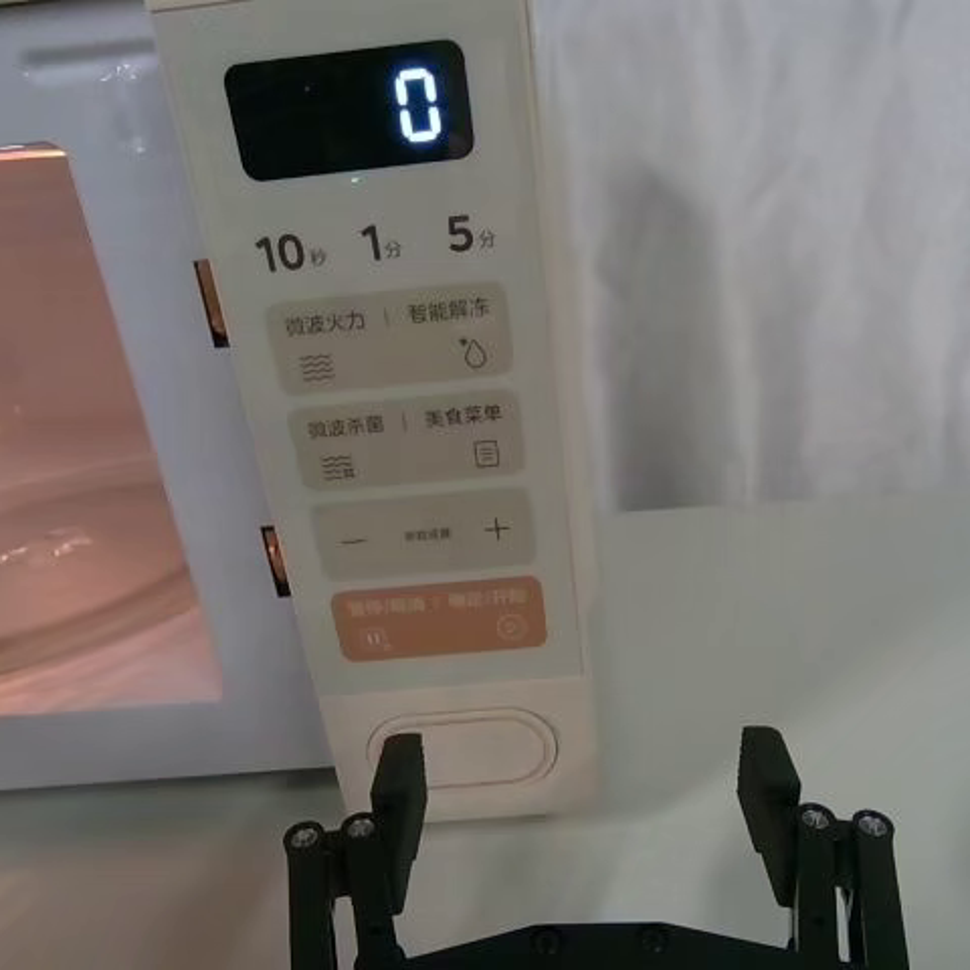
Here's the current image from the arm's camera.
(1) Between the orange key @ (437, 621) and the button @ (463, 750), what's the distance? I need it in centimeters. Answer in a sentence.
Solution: A straight line from the orange key @ (437, 621) to the button @ (463, 750) would be 4.6 cm long.
